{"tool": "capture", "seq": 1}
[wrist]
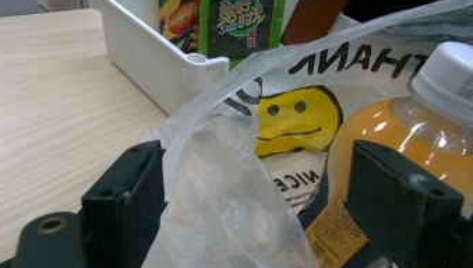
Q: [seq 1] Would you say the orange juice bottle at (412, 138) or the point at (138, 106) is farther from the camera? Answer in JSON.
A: {"answer": "point at (138, 106)"}
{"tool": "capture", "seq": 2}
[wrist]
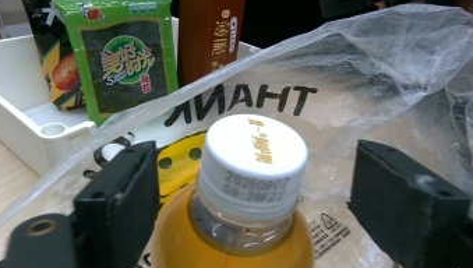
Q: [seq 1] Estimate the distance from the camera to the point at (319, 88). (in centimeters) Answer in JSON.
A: {"answer_cm": 28.1}
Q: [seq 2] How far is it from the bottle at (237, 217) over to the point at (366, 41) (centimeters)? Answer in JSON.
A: {"answer_cm": 18.2}
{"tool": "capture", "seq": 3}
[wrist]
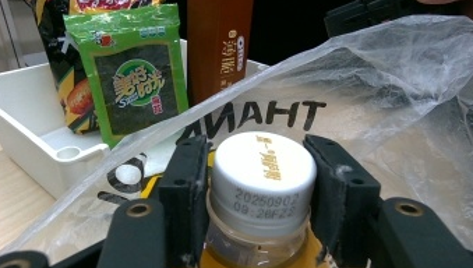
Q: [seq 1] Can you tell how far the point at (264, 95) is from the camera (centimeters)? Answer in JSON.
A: {"answer_cm": 27.1}
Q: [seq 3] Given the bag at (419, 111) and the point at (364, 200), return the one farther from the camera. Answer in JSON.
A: {"answer": "bag at (419, 111)"}
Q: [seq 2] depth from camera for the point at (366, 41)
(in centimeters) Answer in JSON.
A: {"answer_cm": 21.5}
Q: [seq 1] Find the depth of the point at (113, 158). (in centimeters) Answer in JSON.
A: {"answer_cm": 25.0}
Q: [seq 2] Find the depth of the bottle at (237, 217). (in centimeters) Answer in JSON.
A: {"answer_cm": 8.5}
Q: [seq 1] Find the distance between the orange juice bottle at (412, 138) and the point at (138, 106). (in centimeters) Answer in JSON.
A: {"answer_cm": 25.6}
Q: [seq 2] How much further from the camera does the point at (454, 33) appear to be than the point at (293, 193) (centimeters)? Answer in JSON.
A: {"answer_cm": 12.8}
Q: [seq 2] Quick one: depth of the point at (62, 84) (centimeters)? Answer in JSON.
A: {"answer_cm": 33.4}
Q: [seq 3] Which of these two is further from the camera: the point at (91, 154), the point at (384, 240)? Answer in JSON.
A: {"answer": "point at (91, 154)"}
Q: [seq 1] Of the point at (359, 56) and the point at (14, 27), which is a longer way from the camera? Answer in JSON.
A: {"answer": "point at (14, 27)"}
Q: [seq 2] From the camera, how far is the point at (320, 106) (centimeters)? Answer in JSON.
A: {"answer_cm": 24.4}
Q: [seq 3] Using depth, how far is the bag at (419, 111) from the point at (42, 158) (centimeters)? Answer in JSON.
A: {"answer_cm": 28.5}
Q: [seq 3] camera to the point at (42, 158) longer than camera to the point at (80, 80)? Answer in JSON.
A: {"answer": false}
